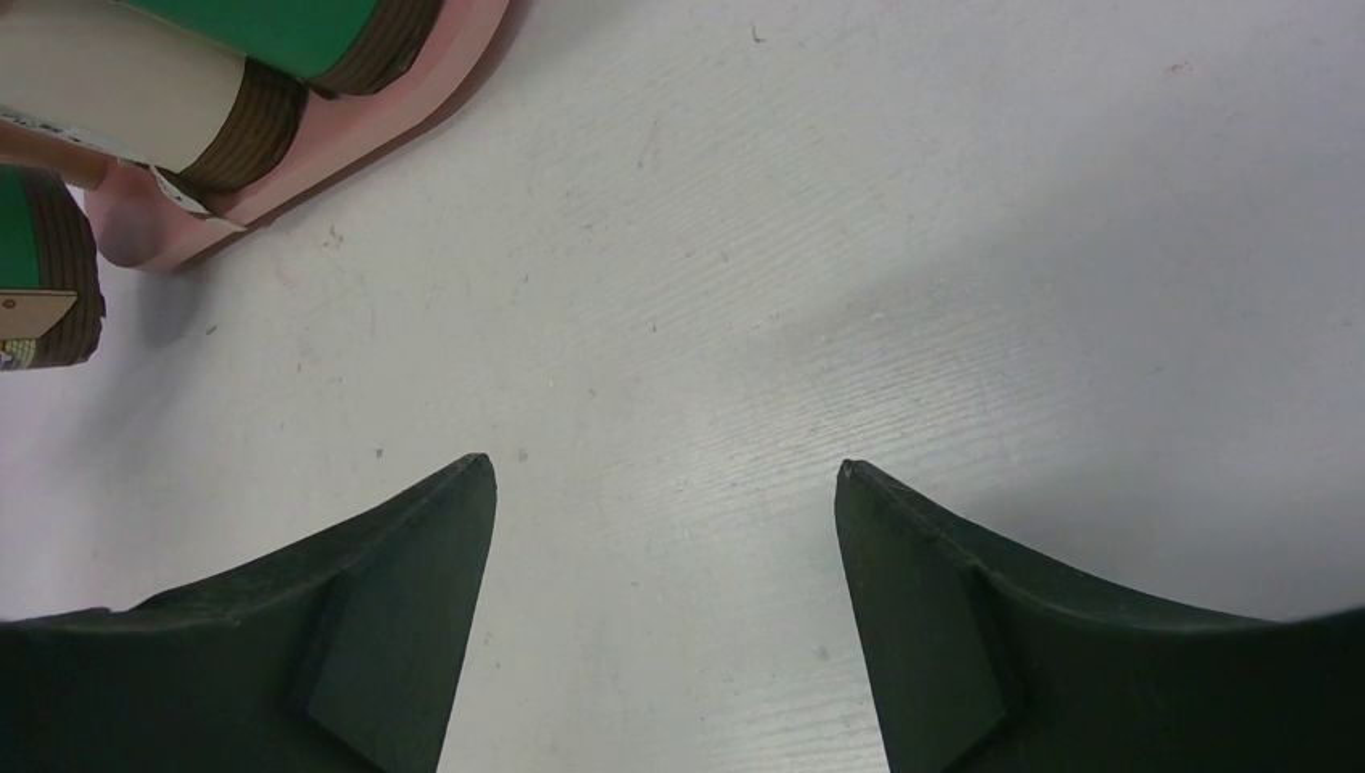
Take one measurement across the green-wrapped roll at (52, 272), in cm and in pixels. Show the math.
Real span ≈ 10.8 cm
Edges: (52, 174), (52, 366)
Span in pixels = 366 - 174 = 192 px
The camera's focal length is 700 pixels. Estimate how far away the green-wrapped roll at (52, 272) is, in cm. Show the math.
Distance from the camera = focal length × real span / span in pixels = 700 × 10.8 / 192 = 39.4 cm
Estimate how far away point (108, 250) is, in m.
0.47
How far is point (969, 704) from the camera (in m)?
0.08
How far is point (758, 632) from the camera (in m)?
0.24
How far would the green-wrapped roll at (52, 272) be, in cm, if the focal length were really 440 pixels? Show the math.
Distance from the camera = focal length × real span / span in pixels = 440 × 10.8 / 192 = 24.8 cm
